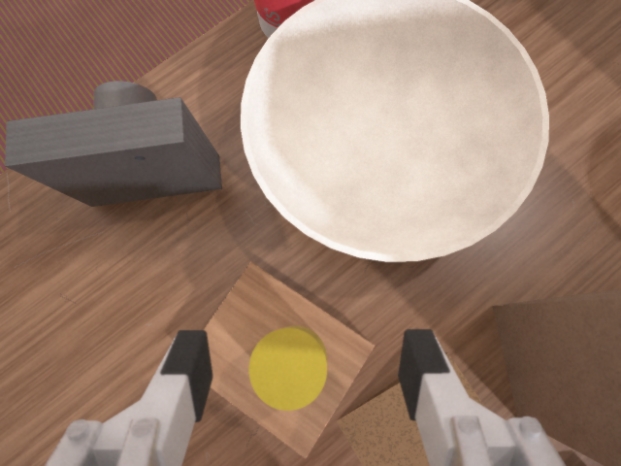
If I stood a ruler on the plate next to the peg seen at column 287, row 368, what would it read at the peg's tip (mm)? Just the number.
38
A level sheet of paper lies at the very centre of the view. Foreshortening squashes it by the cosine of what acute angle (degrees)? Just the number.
12
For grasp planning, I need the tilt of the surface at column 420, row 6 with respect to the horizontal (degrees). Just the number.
67
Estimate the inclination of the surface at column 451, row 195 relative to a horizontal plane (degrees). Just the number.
42
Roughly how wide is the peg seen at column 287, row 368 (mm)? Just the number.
30
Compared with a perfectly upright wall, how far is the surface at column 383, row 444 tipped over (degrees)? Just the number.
77
